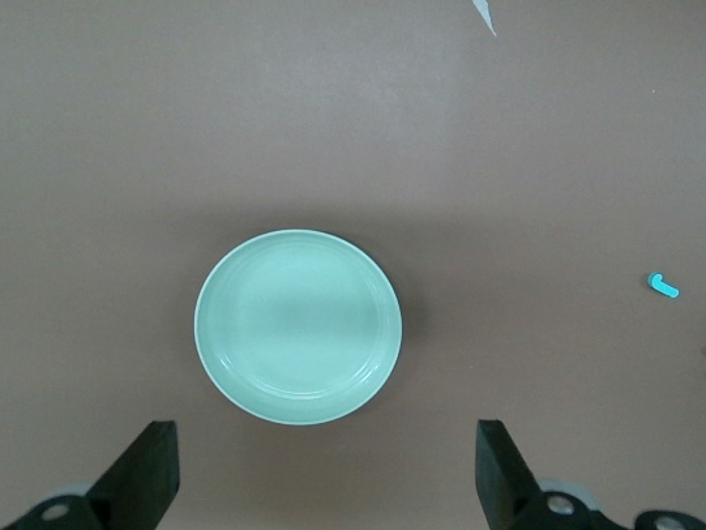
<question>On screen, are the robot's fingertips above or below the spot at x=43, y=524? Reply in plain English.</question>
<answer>The robot's fingertips appear above the spot at x=43, y=524 in the frame.</answer>
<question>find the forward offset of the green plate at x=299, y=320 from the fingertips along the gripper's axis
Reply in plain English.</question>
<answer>The gripper's remaining advance to be level with the green plate is 337 mm.</answer>
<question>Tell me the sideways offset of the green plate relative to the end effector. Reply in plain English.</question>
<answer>I need to move sideways to line up with the green plate, and the move is 51 mm to the left.</answer>
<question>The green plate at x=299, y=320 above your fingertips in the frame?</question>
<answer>Yes.</answer>
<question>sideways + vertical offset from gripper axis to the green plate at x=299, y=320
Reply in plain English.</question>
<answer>In the gripper's own frame, pointing the fingers straight at the green plate at x=299, y=320 calls for a shift of 51 mm to the left and 47 mm down.</answer>
